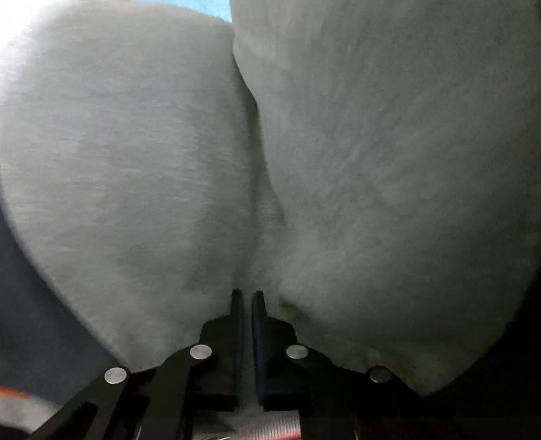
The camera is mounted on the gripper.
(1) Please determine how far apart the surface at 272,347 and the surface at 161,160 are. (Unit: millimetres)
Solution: about 97 millimetres
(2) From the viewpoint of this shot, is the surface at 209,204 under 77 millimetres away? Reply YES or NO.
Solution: NO
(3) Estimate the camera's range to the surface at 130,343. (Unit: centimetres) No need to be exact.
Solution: about 10 centimetres
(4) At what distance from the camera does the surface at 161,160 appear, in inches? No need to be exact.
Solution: about 5 inches
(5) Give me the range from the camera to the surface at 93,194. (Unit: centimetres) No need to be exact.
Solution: about 10 centimetres
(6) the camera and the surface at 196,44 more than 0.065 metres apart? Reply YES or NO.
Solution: YES
